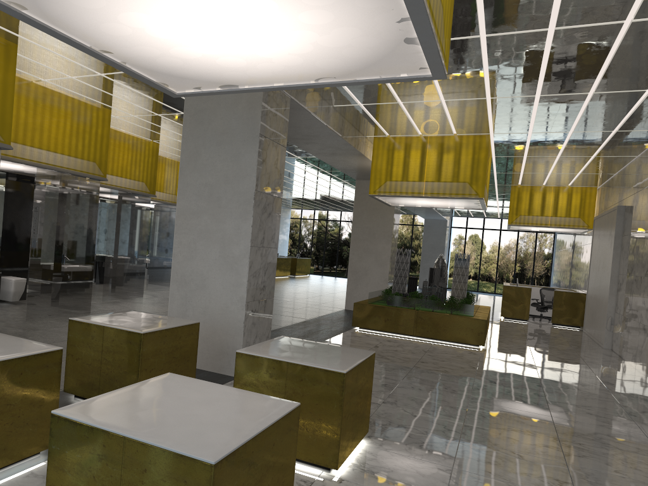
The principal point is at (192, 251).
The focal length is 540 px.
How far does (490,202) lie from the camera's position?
103 ft

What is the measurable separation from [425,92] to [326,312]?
11.0 m

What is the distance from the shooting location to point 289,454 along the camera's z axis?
4273 millimetres

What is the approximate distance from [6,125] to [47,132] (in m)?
3.09

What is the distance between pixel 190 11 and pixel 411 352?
11.8 meters

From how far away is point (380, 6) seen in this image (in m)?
3.77

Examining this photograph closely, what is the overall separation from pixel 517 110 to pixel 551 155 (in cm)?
605

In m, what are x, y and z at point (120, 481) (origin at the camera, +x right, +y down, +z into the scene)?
(-0.46, 1.46, 3.43)

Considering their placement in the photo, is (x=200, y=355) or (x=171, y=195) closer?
(x=200, y=355)

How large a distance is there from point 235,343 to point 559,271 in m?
33.8

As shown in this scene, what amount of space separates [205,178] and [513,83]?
6.21m

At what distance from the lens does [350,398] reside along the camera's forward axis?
5993mm

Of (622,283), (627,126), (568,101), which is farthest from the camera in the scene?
(622,283)

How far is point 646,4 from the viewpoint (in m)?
6.93

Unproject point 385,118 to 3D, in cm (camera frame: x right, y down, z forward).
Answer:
(498, -341, 1389)

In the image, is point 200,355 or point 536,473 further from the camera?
point 200,355

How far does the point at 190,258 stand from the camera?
10218 millimetres

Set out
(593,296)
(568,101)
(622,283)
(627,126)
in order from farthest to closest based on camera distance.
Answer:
(593,296)
(622,283)
(627,126)
(568,101)

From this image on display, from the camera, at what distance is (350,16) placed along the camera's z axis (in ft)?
13.1

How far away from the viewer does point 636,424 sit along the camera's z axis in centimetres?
880

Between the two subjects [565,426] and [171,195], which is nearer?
[565,426]

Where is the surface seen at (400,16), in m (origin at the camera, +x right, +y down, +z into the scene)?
(1.51, -1.70, 3.90)

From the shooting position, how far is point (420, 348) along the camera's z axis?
566 inches
